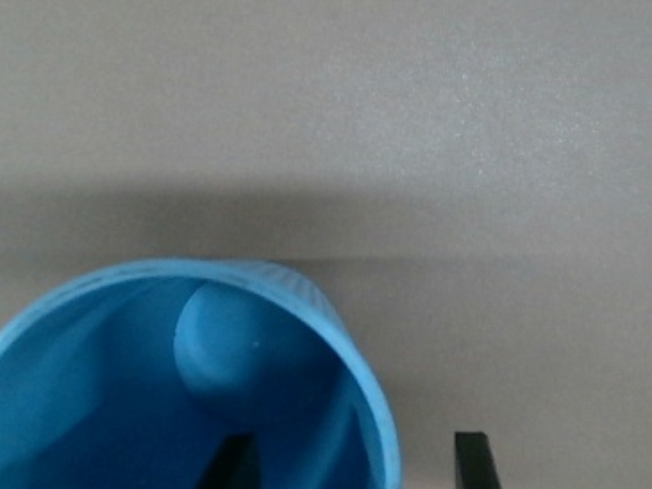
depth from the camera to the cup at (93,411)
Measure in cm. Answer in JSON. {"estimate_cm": 18.5}
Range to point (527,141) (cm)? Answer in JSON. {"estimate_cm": 21.9}
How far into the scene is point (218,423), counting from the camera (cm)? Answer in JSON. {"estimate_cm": 23.3}
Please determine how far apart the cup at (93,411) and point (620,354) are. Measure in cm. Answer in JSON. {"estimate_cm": 16.4}
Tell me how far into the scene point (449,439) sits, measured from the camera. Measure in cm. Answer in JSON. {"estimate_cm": 23.4}
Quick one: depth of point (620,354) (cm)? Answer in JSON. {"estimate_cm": 22.6}
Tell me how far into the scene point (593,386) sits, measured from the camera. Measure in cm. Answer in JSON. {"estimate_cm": 22.8}
